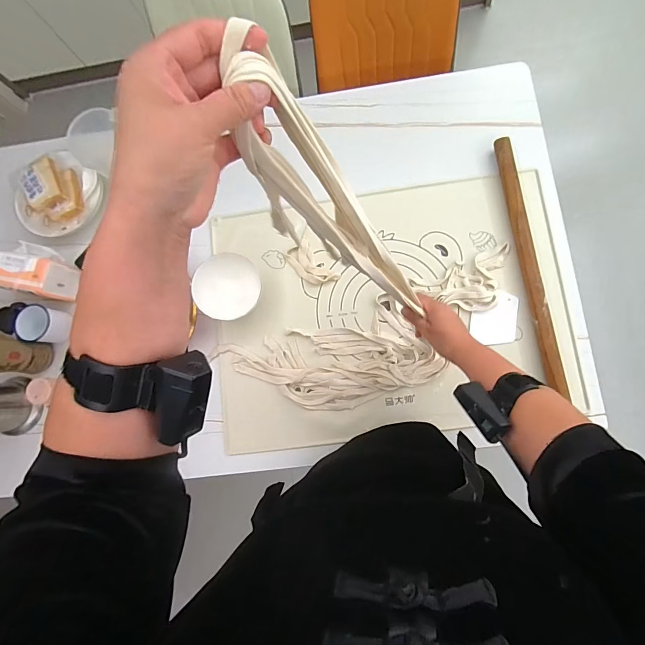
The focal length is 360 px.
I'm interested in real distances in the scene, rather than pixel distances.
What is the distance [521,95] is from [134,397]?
0.893 meters

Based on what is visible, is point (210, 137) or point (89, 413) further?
point (89, 413)

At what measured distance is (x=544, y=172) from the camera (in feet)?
2.276

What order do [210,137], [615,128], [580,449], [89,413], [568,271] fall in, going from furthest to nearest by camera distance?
[615,128] → [568,271] → [580,449] → [89,413] → [210,137]

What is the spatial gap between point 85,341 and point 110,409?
5.0cm

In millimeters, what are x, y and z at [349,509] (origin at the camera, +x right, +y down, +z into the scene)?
(46, 311, 589)

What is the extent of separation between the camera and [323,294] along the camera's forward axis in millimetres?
728

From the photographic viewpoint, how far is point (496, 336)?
26.03 inches

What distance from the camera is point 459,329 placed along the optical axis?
0.504m

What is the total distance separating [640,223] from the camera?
1494 millimetres

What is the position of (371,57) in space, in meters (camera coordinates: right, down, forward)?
(0.137, -0.729, 0.979)

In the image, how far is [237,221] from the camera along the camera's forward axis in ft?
2.567

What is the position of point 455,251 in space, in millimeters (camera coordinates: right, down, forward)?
(269, -142, 698)

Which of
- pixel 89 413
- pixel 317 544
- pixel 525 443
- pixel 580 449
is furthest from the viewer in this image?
pixel 317 544

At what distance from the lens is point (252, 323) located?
746 millimetres

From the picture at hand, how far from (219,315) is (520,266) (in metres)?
0.582

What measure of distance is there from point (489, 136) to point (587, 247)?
53.49 inches

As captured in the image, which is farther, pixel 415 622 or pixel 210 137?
pixel 210 137

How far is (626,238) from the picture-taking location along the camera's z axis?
1.540 meters

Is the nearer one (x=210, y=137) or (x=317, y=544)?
(x=210, y=137)

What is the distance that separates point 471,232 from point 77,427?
69.1 cm

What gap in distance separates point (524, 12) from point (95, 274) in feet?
6.658

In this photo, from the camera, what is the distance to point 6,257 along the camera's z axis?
0.723 metres
